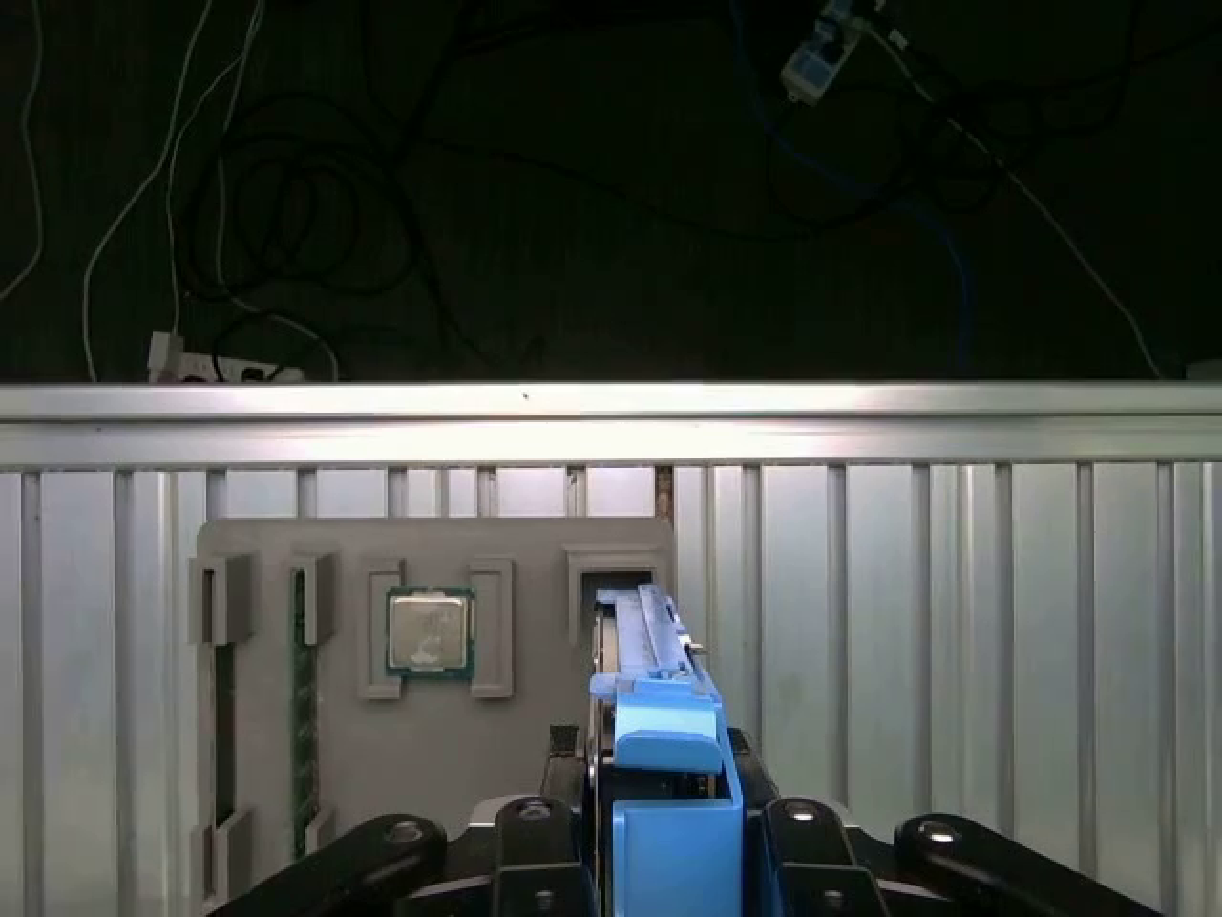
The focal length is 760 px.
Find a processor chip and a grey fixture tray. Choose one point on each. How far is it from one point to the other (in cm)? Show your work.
Processor chip: pixel (426, 635), depth ≈ 31.8 cm
Grey fixture tray: pixel (442, 765), depth ≈ 33.0 cm
Gap in the image plane ≈ 6.0 cm
Depth gap = 33.0 − 31.8 = 1.2 cm
Total distance = √(gap in the image plane² + depth gap²) = √(6.0² + 1.2²) = 6.1 cm
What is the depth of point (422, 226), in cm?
116.0
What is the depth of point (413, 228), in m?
1.159
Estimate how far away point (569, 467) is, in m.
0.343
